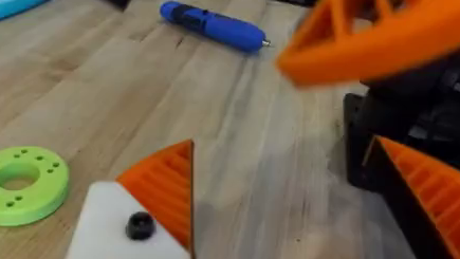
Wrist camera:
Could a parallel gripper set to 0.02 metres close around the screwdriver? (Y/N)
N
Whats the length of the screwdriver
Approximately 0.215 metres
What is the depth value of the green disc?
Approximately 0.362 metres
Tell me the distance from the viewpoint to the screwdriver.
Approximately 0.665 metres
